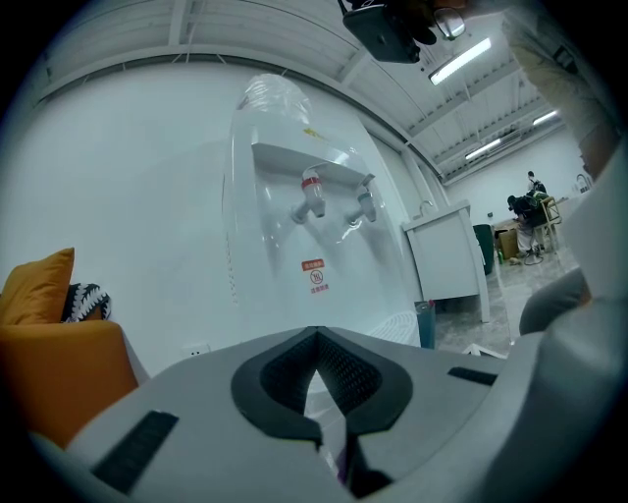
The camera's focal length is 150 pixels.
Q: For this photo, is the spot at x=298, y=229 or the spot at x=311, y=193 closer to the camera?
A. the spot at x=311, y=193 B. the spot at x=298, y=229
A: A
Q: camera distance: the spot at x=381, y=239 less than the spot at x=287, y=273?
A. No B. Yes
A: A
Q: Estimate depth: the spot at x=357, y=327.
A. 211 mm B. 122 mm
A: A
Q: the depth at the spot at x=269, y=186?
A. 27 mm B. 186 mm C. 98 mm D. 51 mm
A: B
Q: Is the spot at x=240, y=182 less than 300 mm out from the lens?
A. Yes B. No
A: A
